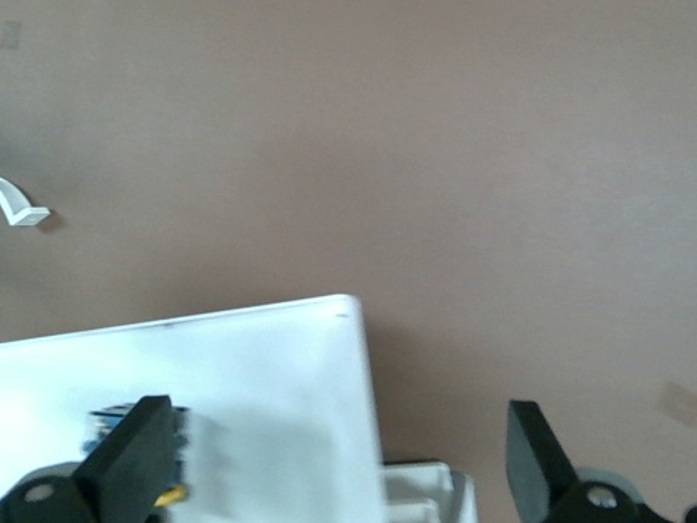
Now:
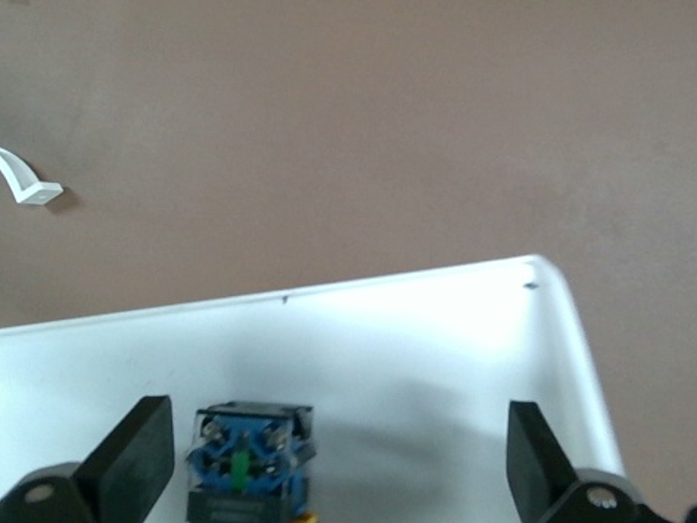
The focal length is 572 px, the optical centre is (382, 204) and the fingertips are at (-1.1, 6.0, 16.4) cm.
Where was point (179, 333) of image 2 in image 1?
[94, 353]
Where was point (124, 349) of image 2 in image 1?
[60, 364]
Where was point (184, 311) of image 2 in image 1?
[97, 335]
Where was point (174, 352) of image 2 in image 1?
[91, 368]
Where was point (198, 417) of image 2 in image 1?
[91, 418]
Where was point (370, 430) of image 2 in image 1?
[233, 426]
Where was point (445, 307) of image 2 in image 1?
[280, 334]
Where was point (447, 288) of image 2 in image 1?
[281, 320]
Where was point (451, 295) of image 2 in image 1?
[284, 325]
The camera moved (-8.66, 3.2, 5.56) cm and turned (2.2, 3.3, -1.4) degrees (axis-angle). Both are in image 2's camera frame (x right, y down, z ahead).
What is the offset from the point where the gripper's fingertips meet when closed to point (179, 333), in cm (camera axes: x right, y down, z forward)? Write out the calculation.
Match in image 1: (94, 353)
Lens distortion: small
Corrected for the turn = (94, 353) rotated by (-2.2, -3.3, 1.4) degrees = (44, 374)
Parallax in x = 44 - 179 = -135 px
Pixels from centre = 44 - 382 = -338 px
Depth = (focal length * move right - pixels from centre * move ahead) / parallax = (572 * (-8.66) - (-338) * 5.56) / (-135) = (-4953.52 - (-1879.28)) / (-135) = -3074.24 / (-135) = 22.8 cm
Right of the camera = (x - centre x) * depth / focal length = (179 - 382) * 22.8 / 572 = -8.1 cm
Down from the camera = (y - centre y) * depth / focal length = (333 - 204) * 22.8 / 572 = 5.1 cm
Offset = (right, down, depth) - fingertips = (-8.1, 5.1, 22.8) - (-1.1, 6.0, 16.4) = (-7.0, -0.9, 6.4) cm
Between the fingers? no
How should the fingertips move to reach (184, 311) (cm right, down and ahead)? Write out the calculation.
Match in image 1: (97, 335)
Lens distortion: small
Corrected for the turn = (97, 335) rotated by (-2.2, -3.3, 1.4) degrees = (48, 355)
Parallax in x = 48 - 184 = -136 px
Pixels from centre = 48 - 382 = -334 px
Depth = (focal length * move right - pixels from centre * move ahead) / parallax = (572 * (-8.66) - (-334) * 5.56) / (-136) = (-4953.52 - (-1857.04)) / (-136) = -3096.48 / (-136) = 22.8 cm
Right of the camera = (x - centre x) * depth / focal length = (184 - 382) * 22.8 / 572 = -7.9 cm
Down from the camera = (y - centre y) * depth / focal length = (311 - 204) * 22.8 / 572 = 4.3 cm
Offset = (right, down, depth) - fingertips = (-7.9, 4.3, 22.8) - (-1.1, 6.0, 16.4) = (-6.8, -1.7, 6.4) cm
Between the fingers? no
